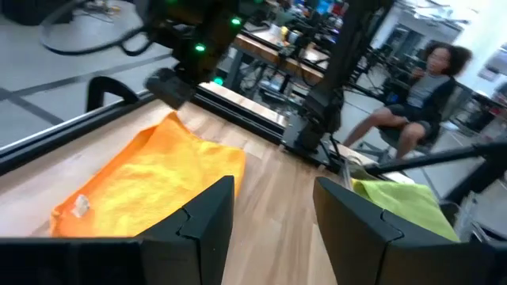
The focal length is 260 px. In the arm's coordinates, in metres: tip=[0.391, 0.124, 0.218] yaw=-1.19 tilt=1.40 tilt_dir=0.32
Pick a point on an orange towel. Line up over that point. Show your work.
Orange towel: pixel (150, 186)
Spot straight below the gripper: below the picture
Offset right in the picture ≈ -0.095 m
Offset up in the picture ≈ 0.212 m
Picture right, in the arm's axes = (cos(yaw), sin(yaw)) = (cos(-1.19), sin(-1.19)) = (0.372, -0.928)
Picture up, in the arm's axes = (-sin(yaw), cos(yaw)) = (0.928, 0.372)
Move = offset right × picture right + offset up × picture up = -0.095 × (0.372, -0.928) + 0.212 × (0.928, 0.372) = (0.161, 0.167) m
Goal = tip + move = (0.391, 0.124) + (0.161, 0.167) = (0.552, 0.291) m
Distance to move = √(0.161² + 0.167²) = 0.232 m
Already lined up (within 0.02 m)? 0.232 ≥ 0.02, so no
